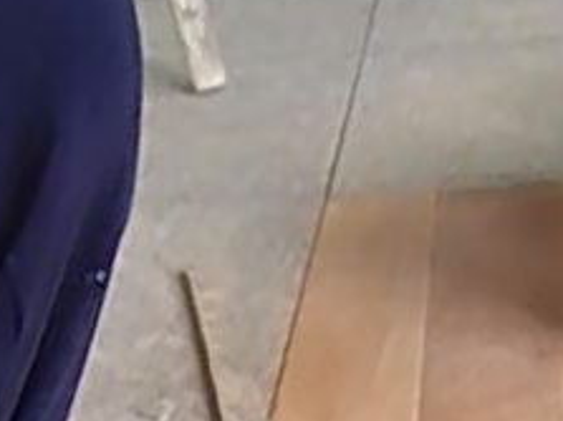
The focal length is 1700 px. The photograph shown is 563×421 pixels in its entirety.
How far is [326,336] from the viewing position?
4.091ft

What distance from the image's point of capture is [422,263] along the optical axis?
1362 mm

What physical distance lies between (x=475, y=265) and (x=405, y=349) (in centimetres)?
15.5

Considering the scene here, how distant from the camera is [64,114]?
433 mm

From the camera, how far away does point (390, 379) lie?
3.803ft

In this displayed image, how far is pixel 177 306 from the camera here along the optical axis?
129.1 cm

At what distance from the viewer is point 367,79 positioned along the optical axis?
6.051 feet

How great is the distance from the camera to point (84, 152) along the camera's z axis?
44.7 centimetres

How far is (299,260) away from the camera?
1368mm

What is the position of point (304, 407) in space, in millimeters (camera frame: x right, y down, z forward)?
(15, 130, 1137)

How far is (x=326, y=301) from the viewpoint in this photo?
1.30 m

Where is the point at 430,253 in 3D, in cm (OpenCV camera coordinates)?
(12.0, 3.5, 137.3)

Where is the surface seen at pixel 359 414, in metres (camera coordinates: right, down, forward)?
(0.051, 0.134, 1.121)
